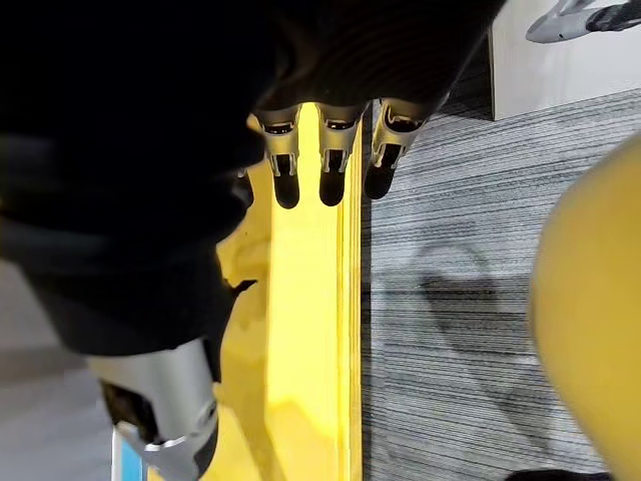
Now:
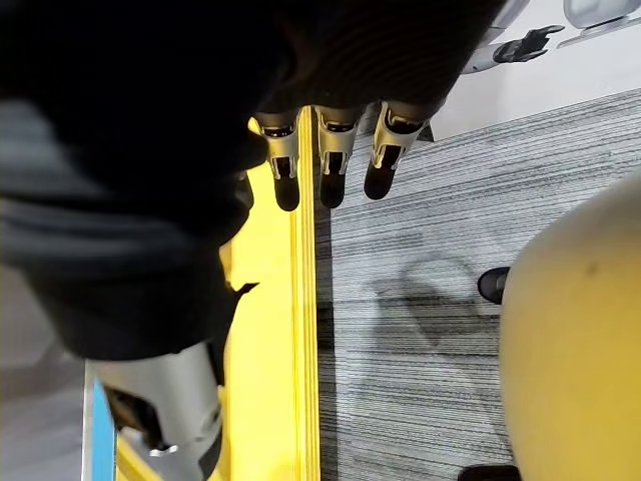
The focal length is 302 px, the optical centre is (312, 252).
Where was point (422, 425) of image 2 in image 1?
[465, 425]
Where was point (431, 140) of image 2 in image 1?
[491, 119]
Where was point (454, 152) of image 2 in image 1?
[517, 133]
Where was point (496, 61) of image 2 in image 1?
[587, 29]
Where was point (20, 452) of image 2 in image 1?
[52, 426]
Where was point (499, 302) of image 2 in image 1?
hidden
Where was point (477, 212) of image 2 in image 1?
[541, 200]
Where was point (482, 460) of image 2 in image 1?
[531, 465]
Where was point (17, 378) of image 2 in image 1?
[51, 354]
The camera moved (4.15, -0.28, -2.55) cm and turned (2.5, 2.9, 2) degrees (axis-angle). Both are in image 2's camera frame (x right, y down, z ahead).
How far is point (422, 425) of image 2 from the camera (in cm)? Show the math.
In image 1: (465, 425)
Lens distortion: small
With the camera's turn undone = (465, 425) rotated by (-2.5, -2.9, -2) degrees = (456, 433)
Parallax in x = 456 − 422 = 34 px
Pixels from centre = 456 − 312 = 144 px
Depth = (focal length × move right − pixels from centre × move ahead) / parallax = (302 × 4.15 − 144 × (-2.55)) / 34 = (1253.3 − (-367.2)) / 34 = 1620.5 / 34 = 47.7 cm
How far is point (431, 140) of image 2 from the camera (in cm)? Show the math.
In image 1: (491, 119)
Lens distortion: small
With the camera's turn undone = (491, 119) rotated by (-2.5, -2.9, -2) degrees = (464, 132)
Parallax in x = 464 − 431 = 33 px
Pixels from centre = 464 − 312 = 152 px
Depth = (focal length × move right − pixels from centre × move ahead) / parallax = (302 × 4.15 − 152 × (-2.55)) / 33 = (1253.3 − (-387.6)) / 33 = 1640.9 / 33 = 49.7 cm
